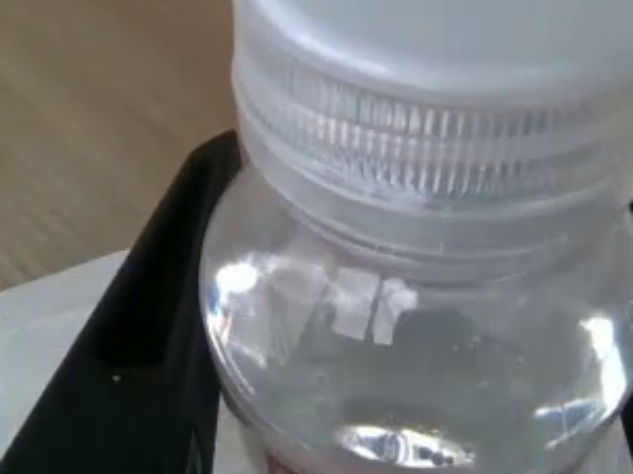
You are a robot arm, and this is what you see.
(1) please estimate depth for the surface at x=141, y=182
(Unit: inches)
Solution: 10.4
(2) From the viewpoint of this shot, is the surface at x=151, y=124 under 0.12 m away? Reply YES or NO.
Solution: NO
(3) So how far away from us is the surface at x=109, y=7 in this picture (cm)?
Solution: 32.1
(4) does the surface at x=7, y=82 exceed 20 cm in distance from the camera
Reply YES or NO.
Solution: YES
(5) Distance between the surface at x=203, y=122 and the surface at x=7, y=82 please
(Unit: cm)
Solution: 9.3
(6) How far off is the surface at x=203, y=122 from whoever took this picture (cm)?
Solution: 27.9
